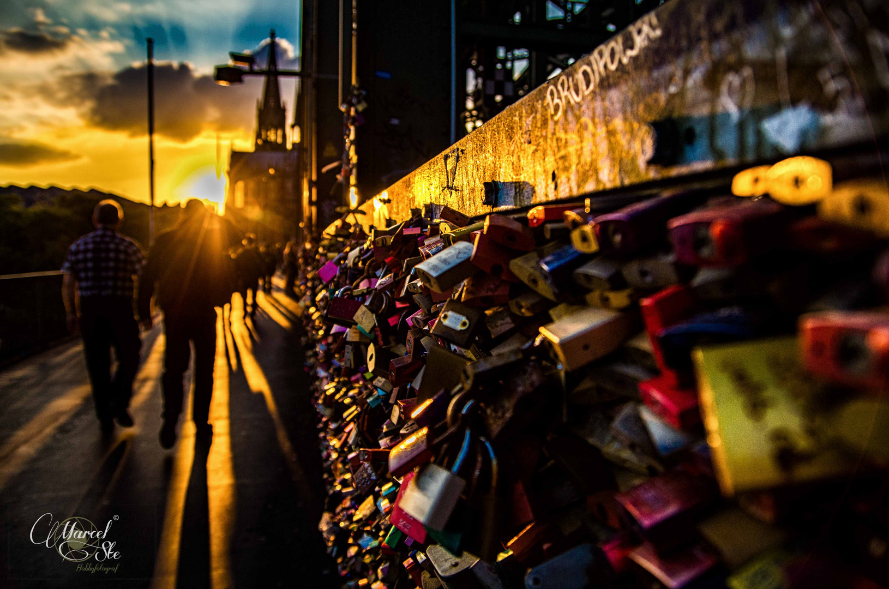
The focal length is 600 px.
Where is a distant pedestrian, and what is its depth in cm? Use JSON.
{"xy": [188, 307], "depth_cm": 414.4}
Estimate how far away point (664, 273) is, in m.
1.21
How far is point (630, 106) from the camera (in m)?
1.38
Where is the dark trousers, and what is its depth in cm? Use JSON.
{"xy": [98, 350], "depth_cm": 435.4}
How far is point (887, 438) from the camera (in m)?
0.93
